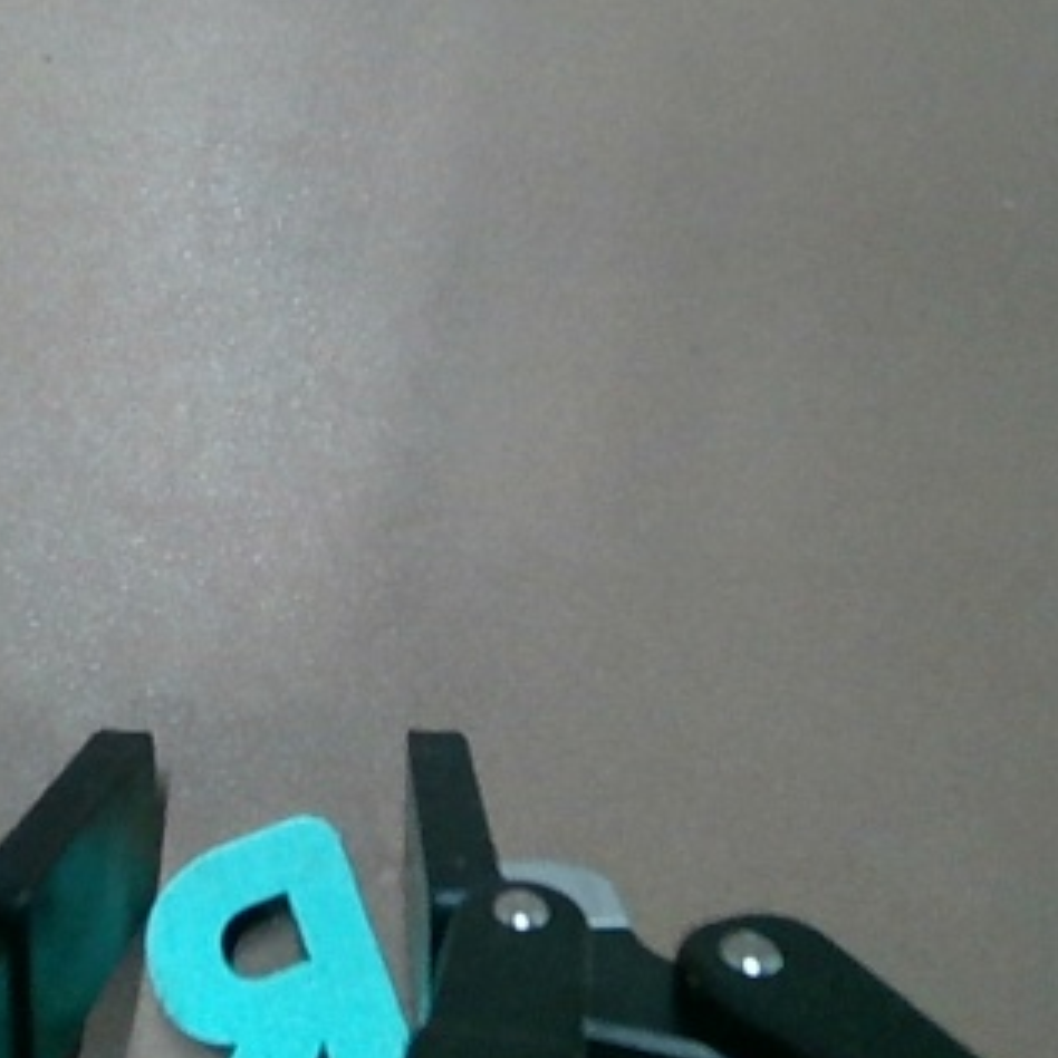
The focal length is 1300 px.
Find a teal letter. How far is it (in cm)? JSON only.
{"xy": [329, 1006], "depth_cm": 14.5}
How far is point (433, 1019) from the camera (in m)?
0.10
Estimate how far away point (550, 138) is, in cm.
19.9
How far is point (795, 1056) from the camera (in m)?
0.10
